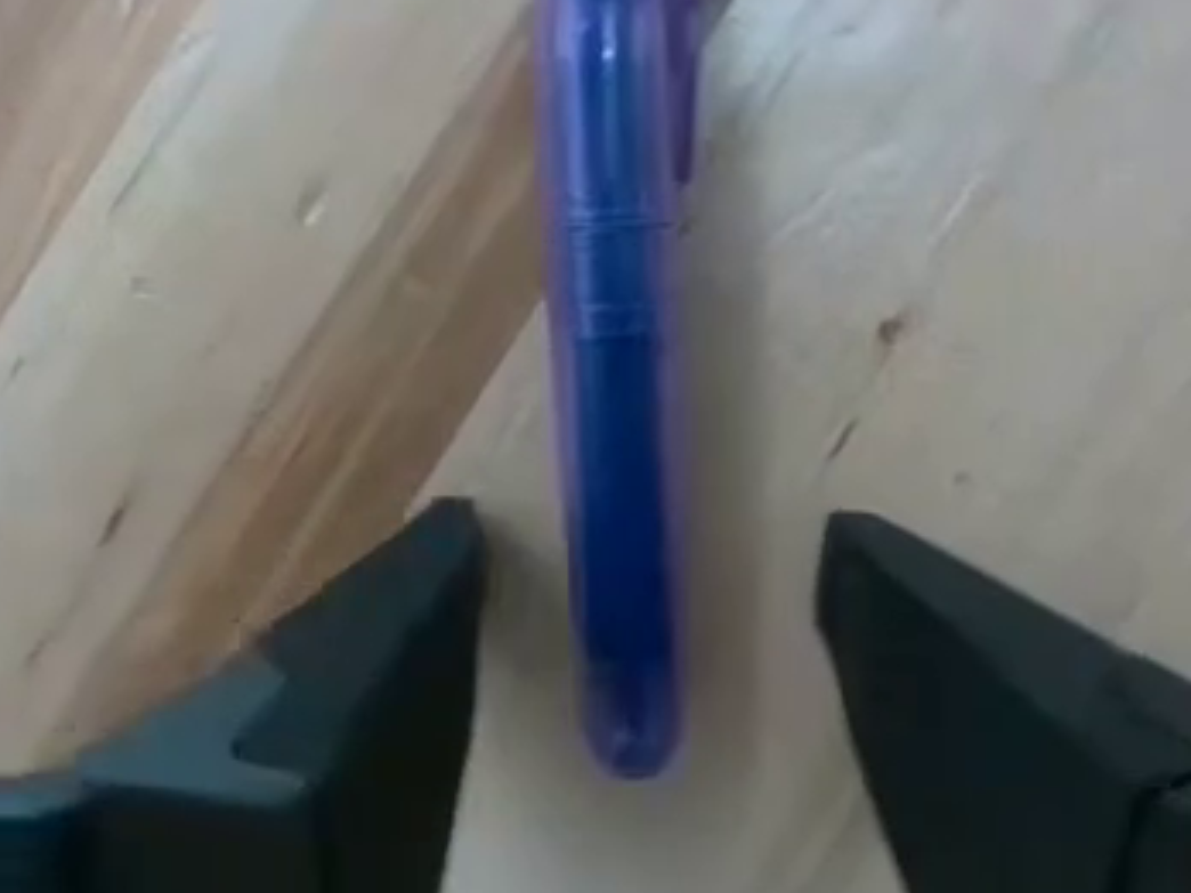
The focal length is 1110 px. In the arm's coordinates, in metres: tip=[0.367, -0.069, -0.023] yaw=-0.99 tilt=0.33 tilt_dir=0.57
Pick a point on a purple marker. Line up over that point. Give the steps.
Purple marker: at (617, 261)
Spot straight below the gripper: (677, 565)
Gap right in the image ≈ -0.007 m
Gap up in the image ≈ 0.027 m
Image right, in the arm's axes = (cos(yaw), sin(yaw)) = (cos(-0.99), sin(-0.99)) = (0.549, -0.836)
Image up, in the arm's axes = (-sin(yaw), cos(yaw)) = (0.836, 0.549)
Move = gap right × image right + gap up × image up = -0.007 × (0.549, -0.836) + 0.027 × (0.836, 0.549) = (0.019, 0.021) m
Target = tip + move = (0.367, -0.069) + (0.019, 0.021) = (0.386, -0.048) m
Length of the move = √(0.019² + 0.021²) = 0.028 m
Already lined up (within 0.02 m)? 0.028 ≥ 0.02, so no
